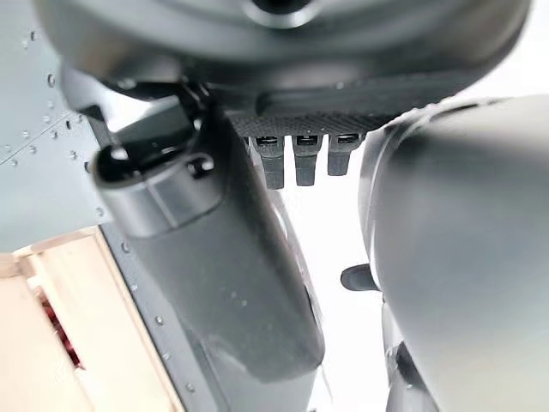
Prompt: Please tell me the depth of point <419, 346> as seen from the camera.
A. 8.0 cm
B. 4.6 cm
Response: A. 8.0 cm

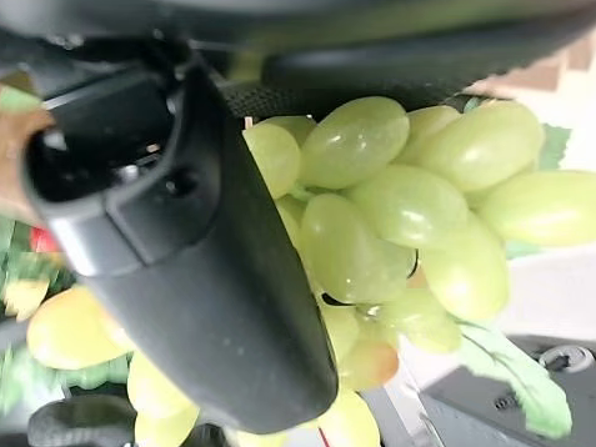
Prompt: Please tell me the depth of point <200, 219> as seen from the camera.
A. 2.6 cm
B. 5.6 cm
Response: B. 5.6 cm

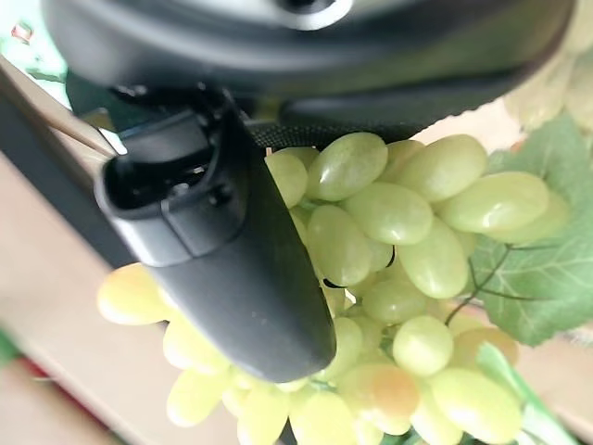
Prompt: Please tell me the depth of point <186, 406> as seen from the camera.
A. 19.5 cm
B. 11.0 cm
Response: B. 11.0 cm

